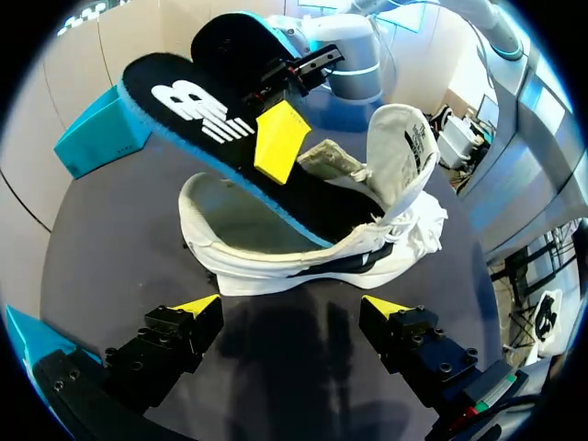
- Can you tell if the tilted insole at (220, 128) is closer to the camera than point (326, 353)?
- yes
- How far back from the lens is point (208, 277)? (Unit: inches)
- It's about 7.8 in away.
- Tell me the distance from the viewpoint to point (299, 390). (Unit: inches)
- Looks like 5.6 in.
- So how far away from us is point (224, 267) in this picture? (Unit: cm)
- Around 13.3 cm.
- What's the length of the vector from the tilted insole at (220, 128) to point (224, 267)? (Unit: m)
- That's roughly 0.095 m.
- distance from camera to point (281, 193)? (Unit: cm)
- I'd say 10.0 cm.
